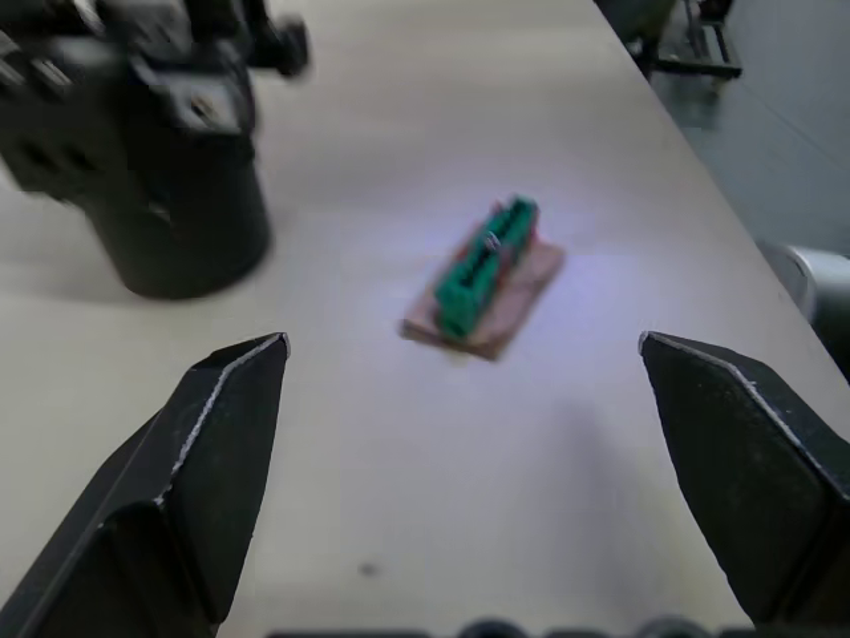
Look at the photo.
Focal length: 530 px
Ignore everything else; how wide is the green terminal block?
Roughly 14 millimeters.
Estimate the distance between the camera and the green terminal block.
133 millimeters, roughly.
